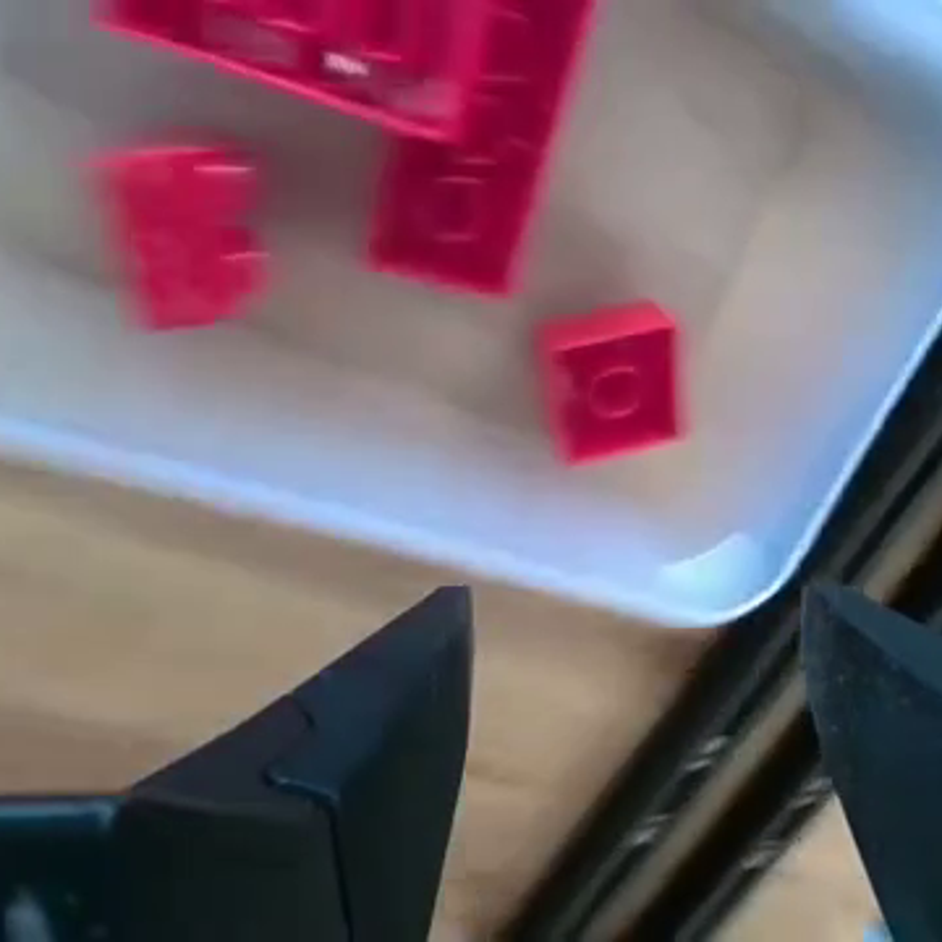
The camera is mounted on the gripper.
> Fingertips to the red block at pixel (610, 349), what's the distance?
The red block at pixel (610, 349) is 0.105m away.
